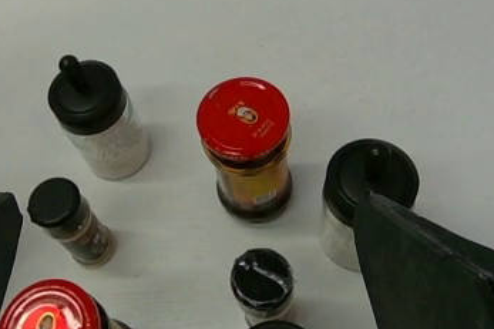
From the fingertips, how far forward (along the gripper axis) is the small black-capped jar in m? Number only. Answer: 0.075
